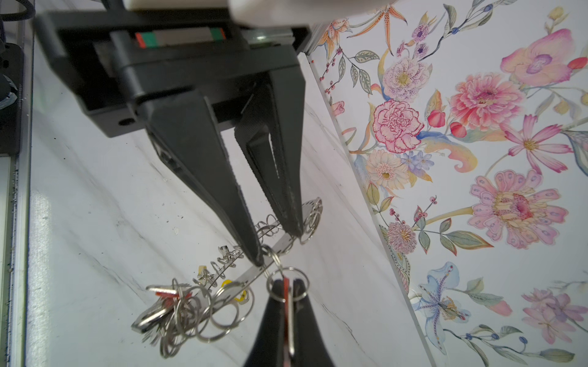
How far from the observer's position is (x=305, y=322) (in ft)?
0.22

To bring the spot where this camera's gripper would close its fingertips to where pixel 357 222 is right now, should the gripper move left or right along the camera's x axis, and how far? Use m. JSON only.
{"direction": "right", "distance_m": 0.210}

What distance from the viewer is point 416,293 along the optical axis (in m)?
0.61

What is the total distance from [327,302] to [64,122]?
23.67 inches

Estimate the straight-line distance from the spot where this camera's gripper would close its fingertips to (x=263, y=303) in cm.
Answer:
35.9

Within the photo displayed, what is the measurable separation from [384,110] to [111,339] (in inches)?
29.70

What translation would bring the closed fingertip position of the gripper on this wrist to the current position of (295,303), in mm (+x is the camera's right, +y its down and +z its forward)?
(4, -5, -18)

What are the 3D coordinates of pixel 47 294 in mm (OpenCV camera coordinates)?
(-320, 152, 275)

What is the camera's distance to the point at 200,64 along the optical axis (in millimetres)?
77

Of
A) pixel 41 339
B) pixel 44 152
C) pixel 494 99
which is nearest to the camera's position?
pixel 41 339

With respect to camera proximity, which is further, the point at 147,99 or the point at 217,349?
the point at 217,349

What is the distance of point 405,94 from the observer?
0.57 meters

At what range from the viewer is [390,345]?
0.50m

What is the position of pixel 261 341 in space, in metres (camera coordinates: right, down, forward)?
(-0.008, 0.047, 0.061)

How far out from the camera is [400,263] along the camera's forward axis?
0.64 meters

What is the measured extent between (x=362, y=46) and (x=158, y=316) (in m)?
0.78

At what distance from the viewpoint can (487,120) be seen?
0.45 meters

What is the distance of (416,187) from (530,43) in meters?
0.34

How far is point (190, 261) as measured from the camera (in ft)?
1.20

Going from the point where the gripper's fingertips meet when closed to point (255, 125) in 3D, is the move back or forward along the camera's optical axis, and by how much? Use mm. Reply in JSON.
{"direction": "forward", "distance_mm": 21}

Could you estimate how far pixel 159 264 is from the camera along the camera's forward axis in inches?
13.48

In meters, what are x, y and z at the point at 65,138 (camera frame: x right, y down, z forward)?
(-0.372, -0.055, 0.345)

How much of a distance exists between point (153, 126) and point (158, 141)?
0.01 m

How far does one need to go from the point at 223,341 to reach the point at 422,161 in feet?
1.97

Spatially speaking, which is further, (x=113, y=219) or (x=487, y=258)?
(x=487, y=258)

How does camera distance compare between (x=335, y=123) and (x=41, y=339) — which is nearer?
(x=41, y=339)

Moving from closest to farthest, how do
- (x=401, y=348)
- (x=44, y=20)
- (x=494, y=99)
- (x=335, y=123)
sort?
1. (x=44, y=20)
2. (x=494, y=99)
3. (x=401, y=348)
4. (x=335, y=123)
